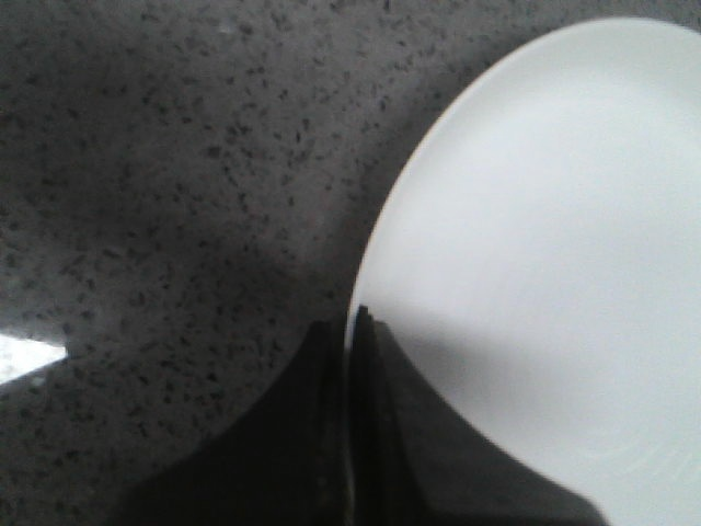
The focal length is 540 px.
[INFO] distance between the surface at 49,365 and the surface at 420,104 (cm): 10.7
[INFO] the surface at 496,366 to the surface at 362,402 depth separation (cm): 4.9
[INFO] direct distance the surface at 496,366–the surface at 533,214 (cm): 4.6
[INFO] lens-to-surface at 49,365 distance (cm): 11.0
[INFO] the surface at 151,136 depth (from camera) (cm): 11.9
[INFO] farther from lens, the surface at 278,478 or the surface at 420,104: surface at 420,104
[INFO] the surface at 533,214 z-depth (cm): 15.9
